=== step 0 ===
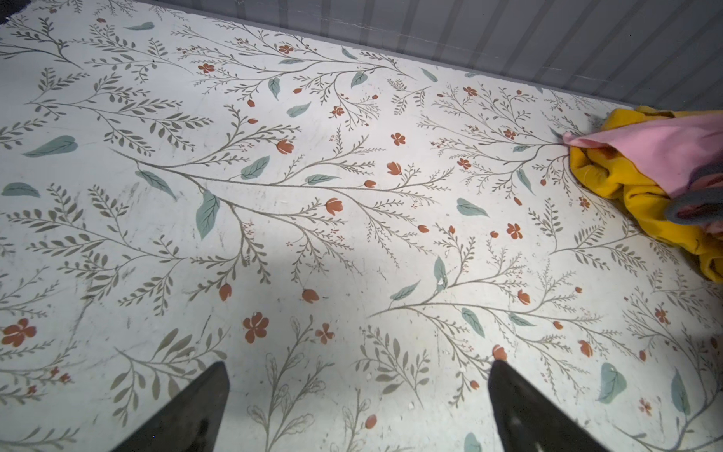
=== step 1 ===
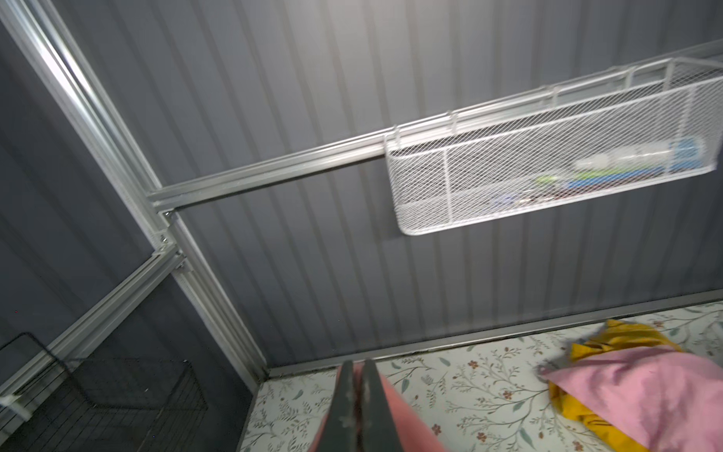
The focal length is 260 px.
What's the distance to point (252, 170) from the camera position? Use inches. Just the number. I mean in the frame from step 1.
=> 17.0
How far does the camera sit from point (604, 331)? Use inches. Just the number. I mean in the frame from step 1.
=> 20.7
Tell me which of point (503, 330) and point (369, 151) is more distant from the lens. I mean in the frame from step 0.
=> point (369, 151)
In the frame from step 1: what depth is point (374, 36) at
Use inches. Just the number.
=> 14.3
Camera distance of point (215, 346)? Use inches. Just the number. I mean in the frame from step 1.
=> 22.4
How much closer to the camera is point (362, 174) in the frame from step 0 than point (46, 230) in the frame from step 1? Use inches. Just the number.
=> 3.2
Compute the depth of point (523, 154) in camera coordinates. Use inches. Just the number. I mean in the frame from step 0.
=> 12.1
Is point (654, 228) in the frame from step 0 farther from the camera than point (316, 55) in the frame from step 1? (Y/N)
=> N
